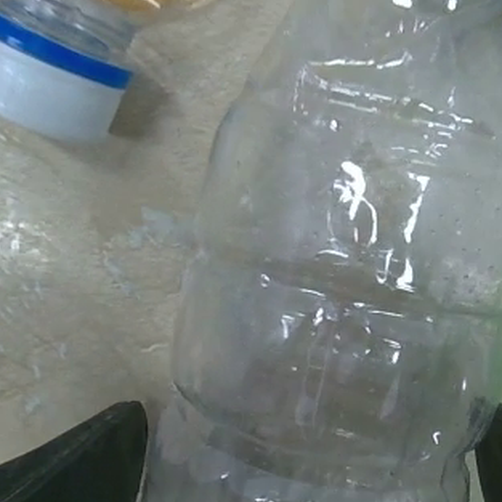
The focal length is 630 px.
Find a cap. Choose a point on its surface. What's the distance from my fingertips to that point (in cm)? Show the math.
Where the fingertips would meet: pixel (308, 417), depth ≈ 14.9 cm
Cap: pixel (15, 71), depth ≈ 10.8 cm
Ahead = object depth - fingertip depth = 10.8 - 14.9 = -4.1 cm
Right of the fingertips ≈ -5.0 cm
Down from the fingertips ≈ -6.5 cm
Distance = √(ahead² + right² + down²) = √((-4.1)² + (-5.0)² + (-6.5)²) = 9.2 cm
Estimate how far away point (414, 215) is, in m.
0.134
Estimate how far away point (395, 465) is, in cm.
15.0
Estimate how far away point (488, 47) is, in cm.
12.3
